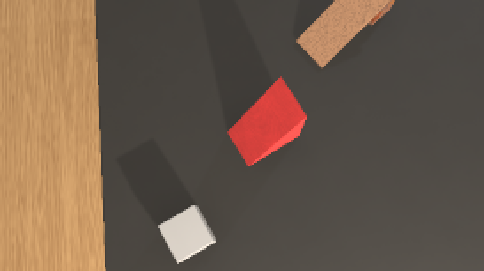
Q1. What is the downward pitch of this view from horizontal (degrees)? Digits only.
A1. 80

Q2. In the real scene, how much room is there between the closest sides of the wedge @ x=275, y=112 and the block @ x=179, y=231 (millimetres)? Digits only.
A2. 96

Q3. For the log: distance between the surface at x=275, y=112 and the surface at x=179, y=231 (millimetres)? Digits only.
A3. 209

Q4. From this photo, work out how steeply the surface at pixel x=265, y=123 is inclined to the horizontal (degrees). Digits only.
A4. 57

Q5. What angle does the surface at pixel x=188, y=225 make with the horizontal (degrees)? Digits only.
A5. 0

